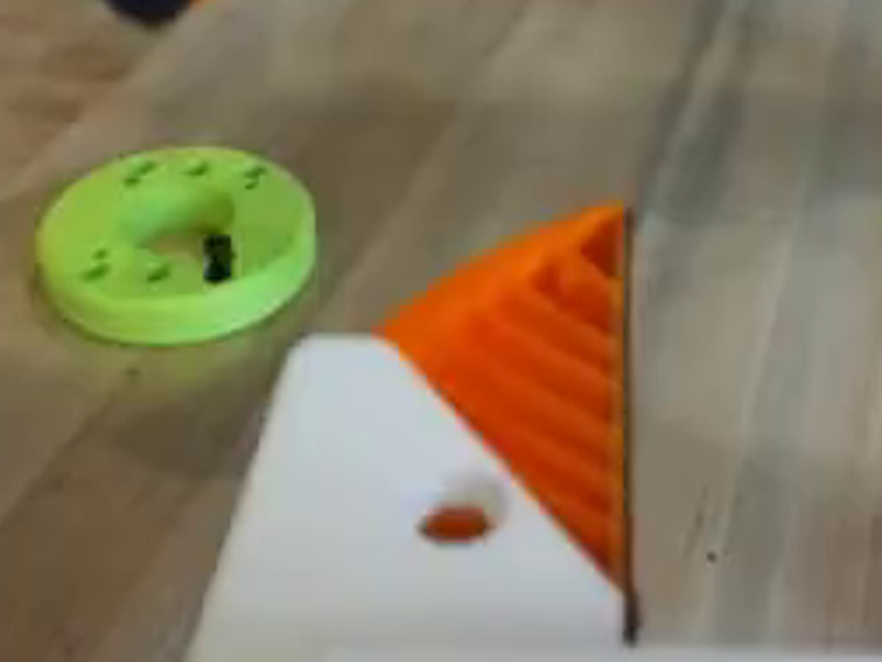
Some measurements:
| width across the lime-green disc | 8.7 cm |
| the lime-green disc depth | 43.2 cm |
